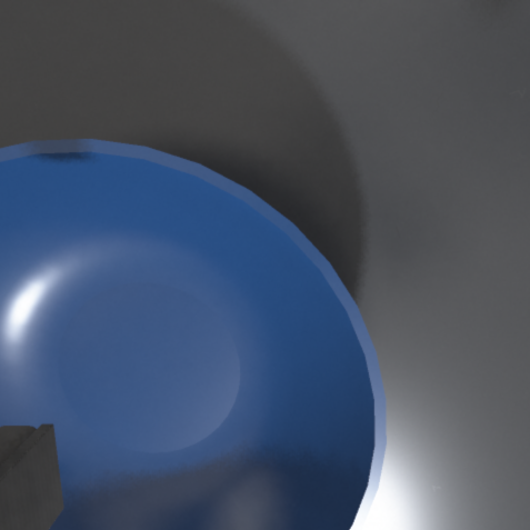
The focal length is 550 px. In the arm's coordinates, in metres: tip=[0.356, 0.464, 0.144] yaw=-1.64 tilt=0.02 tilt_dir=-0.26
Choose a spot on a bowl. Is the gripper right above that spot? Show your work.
Bowl: pixel (168, 345)
Spot straight below the gripper: (323, 335)
Error right in the picture ≈ -0.051 m
Error up in the picture ≈ -0.011 m
Picture right, in the arm's axes = (cos(yaw), sin(yaw)) = (cos(-1.64), sin(-1.64)) = (-0.069, -0.998)
Picture up, in the arm's axes = (-sin(yaw), cos(yaw)) = (0.998, -0.069)
Move = error right × picture right + error up × picture up = -0.051 × (-0.069, -0.998) + (-0.011) × (0.998, -0.069) = (-0.007, 0.052) m
Target = tip + move = (0.356, 0.464) + (-0.007, 0.052) = (0.349, 0.516) m
Length of the move = √((-0.007)² + 0.052²) = 0.052 m
Lined up (within 0.02 m)? 0.052 ≥ 0.02, so no
